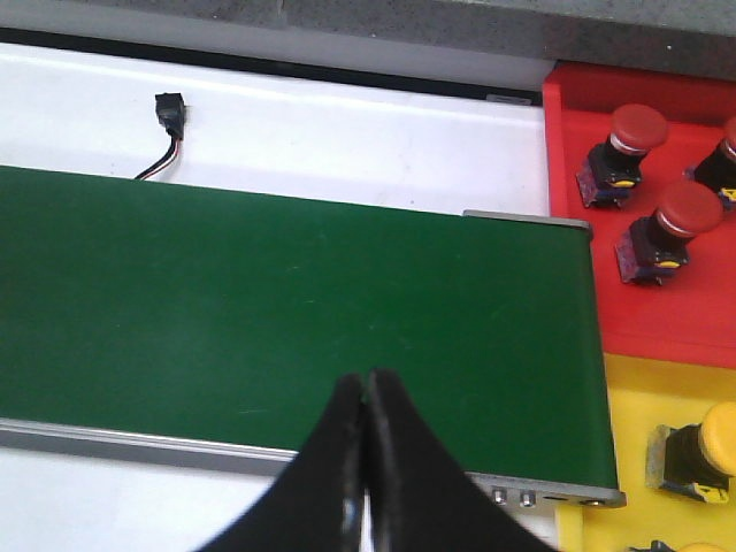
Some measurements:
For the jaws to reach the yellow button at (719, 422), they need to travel 0.169 m to the right, 0.100 m down and 0.137 m forward.
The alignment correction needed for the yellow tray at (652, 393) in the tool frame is 0.176 m to the right and 0.131 m down.
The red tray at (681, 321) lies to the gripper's right.
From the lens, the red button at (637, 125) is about 0.371 m away.
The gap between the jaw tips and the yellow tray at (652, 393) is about 0.304 m.
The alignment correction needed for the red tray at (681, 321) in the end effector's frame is 0.208 m to the right and 0.101 m down.
